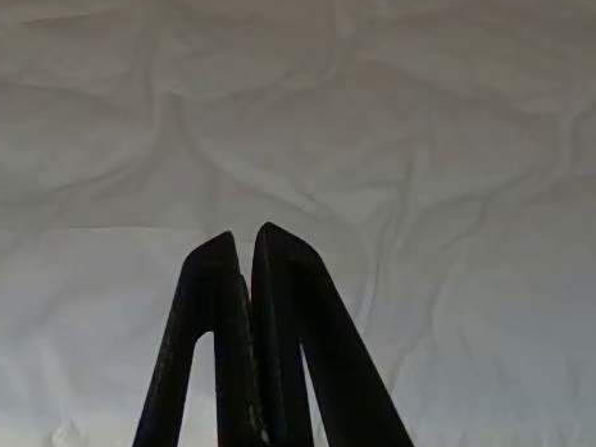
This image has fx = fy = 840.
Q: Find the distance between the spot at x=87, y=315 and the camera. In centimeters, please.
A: 45.3 cm
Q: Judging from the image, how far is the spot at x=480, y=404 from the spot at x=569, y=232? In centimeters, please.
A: 14.0 cm
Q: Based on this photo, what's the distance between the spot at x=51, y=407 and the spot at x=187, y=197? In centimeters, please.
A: 16.6 cm
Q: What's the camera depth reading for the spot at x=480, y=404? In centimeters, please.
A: 46.0 cm
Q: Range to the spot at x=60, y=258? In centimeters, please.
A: 48.0 cm
